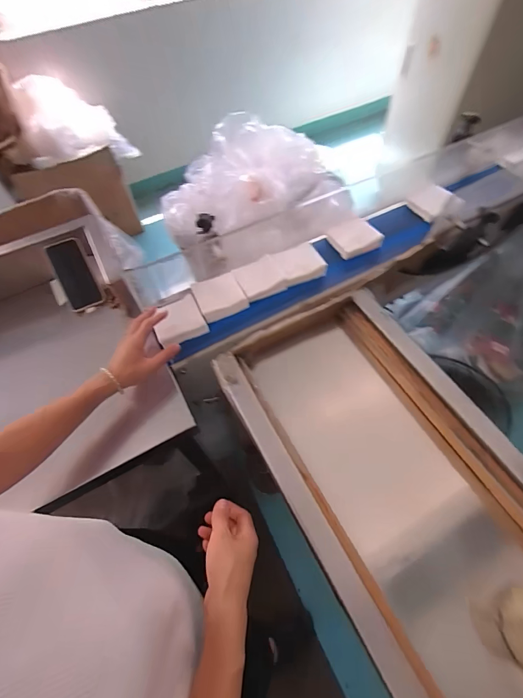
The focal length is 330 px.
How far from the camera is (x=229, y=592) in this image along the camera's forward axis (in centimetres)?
34.3

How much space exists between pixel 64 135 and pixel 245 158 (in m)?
1.253

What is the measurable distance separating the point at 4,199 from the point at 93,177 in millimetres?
419

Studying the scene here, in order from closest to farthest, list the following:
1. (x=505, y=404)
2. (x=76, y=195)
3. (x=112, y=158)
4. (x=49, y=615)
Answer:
(x=49, y=615) < (x=505, y=404) < (x=76, y=195) < (x=112, y=158)

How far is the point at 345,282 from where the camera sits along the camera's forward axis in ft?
2.490

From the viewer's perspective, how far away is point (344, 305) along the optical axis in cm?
62.7

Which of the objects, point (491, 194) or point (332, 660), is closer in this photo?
point (491, 194)

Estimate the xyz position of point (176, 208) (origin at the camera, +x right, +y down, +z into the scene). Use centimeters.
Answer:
(-28.5, -47.1, 110.6)

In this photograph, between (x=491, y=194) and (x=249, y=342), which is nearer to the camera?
(x=249, y=342)

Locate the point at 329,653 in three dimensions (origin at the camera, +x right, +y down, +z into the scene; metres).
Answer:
(0.224, 0.997, 1.082)

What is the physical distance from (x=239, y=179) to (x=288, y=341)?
0.648m

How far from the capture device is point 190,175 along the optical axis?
1390 millimetres

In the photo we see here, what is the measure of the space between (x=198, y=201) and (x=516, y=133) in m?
0.955

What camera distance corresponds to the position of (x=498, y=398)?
1.009m

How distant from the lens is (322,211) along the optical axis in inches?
42.16

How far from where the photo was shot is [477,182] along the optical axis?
0.788 m

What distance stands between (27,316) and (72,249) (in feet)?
0.632

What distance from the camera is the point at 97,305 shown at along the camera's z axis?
2.460ft

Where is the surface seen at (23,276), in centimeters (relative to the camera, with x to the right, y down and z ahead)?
(-54.0, -16.5, 74.9)

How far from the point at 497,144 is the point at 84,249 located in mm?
1122

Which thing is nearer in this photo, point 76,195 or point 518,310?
point 76,195

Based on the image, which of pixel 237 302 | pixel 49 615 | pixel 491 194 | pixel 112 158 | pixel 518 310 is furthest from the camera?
pixel 112 158

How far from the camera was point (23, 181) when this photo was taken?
5.099 feet
